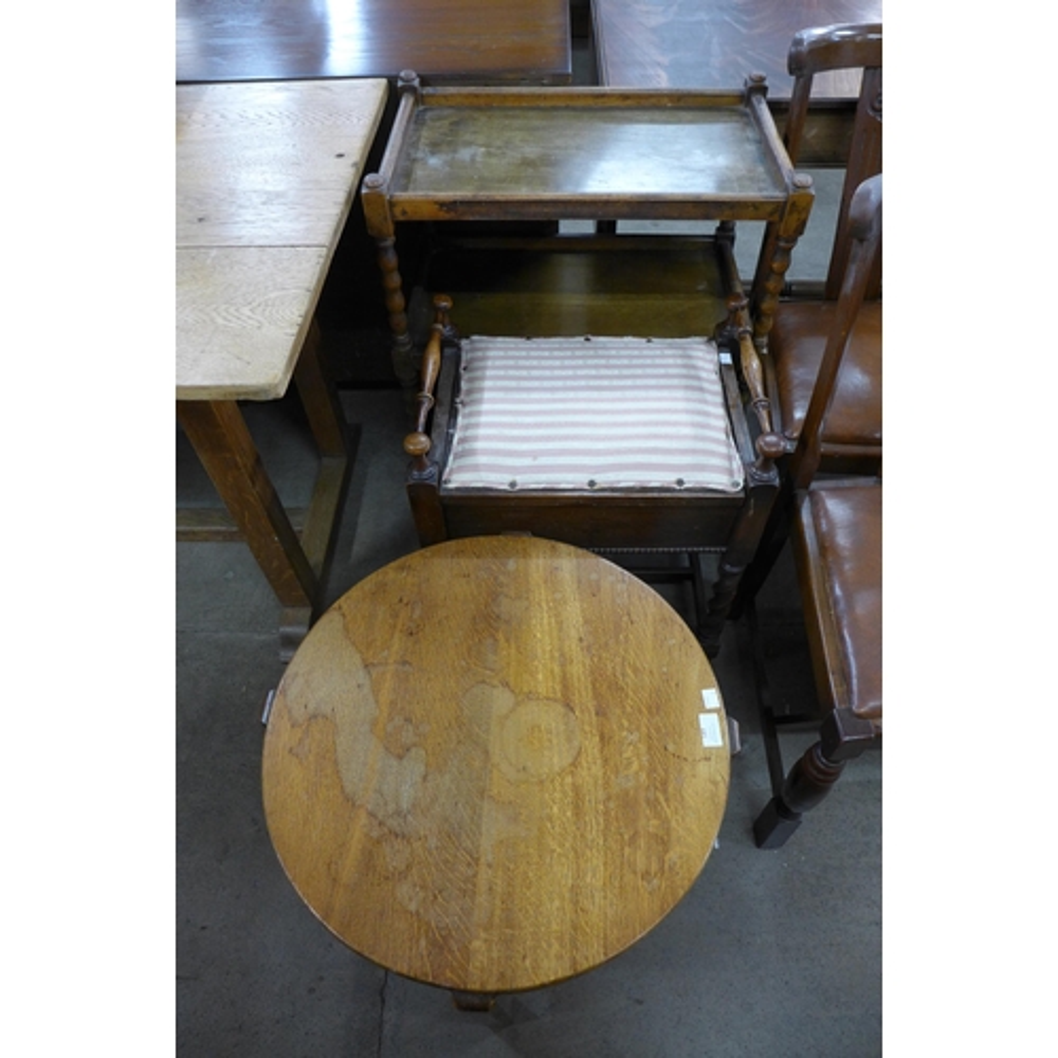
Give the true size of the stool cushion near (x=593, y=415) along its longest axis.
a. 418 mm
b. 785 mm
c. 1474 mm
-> a. 418 mm
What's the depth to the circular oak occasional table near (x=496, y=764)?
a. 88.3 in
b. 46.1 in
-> b. 46.1 in
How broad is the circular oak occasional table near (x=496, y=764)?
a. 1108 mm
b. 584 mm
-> b. 584 mm
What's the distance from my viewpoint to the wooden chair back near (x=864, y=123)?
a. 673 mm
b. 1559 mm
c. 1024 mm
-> b. 1559 mm
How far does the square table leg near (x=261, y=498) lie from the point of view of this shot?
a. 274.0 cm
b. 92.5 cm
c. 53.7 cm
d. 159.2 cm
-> d. 159.2 cm
